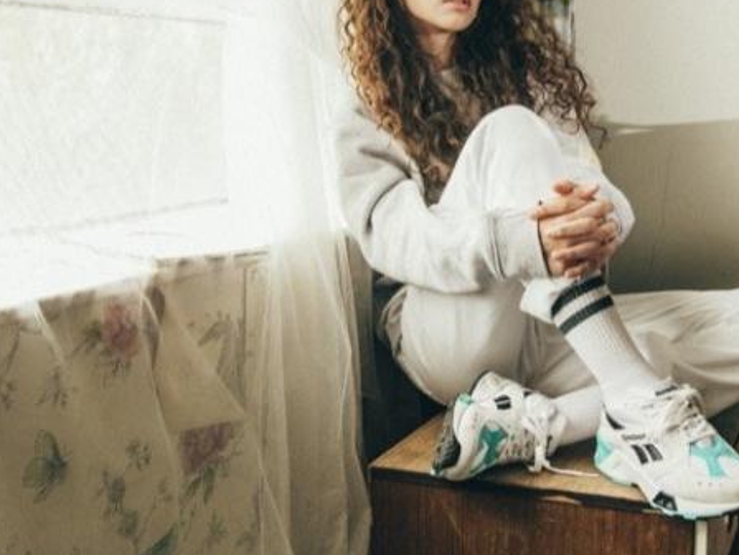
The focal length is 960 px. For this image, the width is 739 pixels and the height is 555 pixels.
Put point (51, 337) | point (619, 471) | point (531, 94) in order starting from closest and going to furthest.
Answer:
point (51, 337)
point (619, 471)
point (531, 94)

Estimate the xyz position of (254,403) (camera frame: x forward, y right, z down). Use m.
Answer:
(1.20, -0.13, 0.15)

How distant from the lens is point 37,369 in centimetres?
96

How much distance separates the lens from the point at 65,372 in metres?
0.98

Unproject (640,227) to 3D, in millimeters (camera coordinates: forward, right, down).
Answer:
(2031, 588, -107)

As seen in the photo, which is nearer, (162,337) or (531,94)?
(162,337)

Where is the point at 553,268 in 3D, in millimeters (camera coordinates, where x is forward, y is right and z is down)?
(1228, 237, -11)

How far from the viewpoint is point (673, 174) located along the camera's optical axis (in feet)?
6.50

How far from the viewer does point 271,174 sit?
1212mm

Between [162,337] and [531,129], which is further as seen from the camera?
[531,129]

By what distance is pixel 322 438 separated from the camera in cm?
130

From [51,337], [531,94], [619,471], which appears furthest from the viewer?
[531,94]

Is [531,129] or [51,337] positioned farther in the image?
[531,129]

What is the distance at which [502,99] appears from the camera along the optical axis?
5.33 ft

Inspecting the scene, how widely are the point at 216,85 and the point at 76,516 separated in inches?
19.7

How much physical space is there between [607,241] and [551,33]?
1.90ft

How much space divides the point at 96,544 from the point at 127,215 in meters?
0.33

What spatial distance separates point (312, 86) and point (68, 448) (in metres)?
0.53

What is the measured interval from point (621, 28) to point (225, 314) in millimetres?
1200

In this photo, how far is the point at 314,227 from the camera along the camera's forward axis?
1.25 meters

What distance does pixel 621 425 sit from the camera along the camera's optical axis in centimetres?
122

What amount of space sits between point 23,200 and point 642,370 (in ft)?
2.52

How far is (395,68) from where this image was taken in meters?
1.49
